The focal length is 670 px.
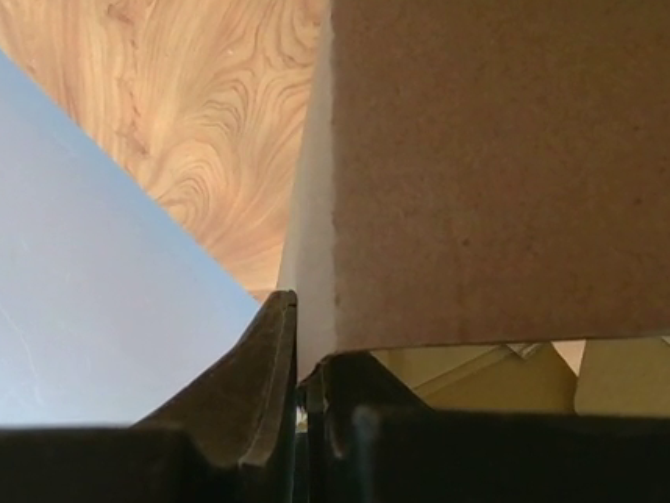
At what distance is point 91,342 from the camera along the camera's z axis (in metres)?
0.656

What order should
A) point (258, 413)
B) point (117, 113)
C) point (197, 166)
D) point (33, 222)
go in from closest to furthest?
point (258, 413) < point (197, 166) < point (117, 113) < point (33, 222)

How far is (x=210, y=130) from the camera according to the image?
1.322 ft

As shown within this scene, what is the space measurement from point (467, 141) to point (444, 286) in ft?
0.066

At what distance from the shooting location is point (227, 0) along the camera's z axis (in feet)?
0.910

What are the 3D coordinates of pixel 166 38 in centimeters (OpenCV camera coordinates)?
(-8.9, -11.2, 34.4)

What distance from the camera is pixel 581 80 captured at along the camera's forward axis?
9.0 cm

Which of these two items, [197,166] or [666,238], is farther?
[197,166]

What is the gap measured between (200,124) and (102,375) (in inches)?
13.99

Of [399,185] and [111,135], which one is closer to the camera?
[399,185]

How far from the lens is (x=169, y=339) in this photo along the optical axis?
682 mm

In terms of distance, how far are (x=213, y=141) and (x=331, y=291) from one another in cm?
33.7

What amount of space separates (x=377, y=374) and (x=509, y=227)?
0.090 ft

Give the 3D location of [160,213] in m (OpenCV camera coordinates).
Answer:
(-0.183, -0.040, 0.689)

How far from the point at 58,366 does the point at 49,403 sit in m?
0.036

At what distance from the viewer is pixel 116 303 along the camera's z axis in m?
0.668

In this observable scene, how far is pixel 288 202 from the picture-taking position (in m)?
0.407

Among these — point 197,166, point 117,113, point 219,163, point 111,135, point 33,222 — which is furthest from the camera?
point 33,222

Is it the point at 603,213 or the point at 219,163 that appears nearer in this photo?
the point at 603,213

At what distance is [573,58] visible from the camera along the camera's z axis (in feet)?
0.296

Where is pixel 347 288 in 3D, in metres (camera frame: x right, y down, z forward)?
(0.002, 0.005, 0.092)

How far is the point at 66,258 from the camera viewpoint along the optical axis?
2.151 ft

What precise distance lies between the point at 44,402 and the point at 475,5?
0.647 meters
